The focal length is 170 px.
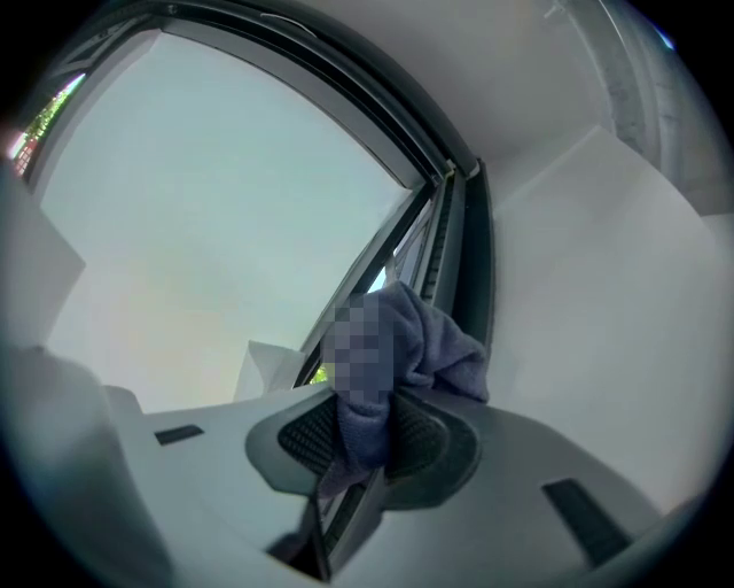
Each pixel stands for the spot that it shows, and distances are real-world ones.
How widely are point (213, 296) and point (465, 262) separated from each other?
1.135ft

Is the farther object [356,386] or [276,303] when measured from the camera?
[276,303]

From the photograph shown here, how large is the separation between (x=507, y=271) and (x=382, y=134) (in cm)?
26.5

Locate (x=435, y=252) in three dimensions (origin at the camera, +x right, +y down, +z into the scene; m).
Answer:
(0.075, -0.046, 0.183)

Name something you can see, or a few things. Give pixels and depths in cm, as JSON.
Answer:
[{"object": "cloth", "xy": [430, 339], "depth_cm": 9.5}, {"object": "frame channel", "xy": [458, 241], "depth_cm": 18.8}]

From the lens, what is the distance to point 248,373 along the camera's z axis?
234 millimetres

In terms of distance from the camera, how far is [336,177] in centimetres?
25.7

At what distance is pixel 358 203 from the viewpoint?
0.926 ft

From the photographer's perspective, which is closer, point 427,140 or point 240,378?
point 427,140

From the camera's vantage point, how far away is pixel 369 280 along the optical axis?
273mm

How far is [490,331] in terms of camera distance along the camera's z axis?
0.14 metres

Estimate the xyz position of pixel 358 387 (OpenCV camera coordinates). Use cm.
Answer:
(-0.5, 4.8, 8.2)

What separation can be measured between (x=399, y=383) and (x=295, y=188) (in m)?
0.29

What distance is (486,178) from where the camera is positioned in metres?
0.25

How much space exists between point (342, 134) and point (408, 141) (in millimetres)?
123

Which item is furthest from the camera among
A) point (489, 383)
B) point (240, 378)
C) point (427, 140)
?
point (240, 378)

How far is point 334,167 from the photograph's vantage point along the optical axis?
25.1 centimetres

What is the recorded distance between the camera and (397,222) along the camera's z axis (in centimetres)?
27.3
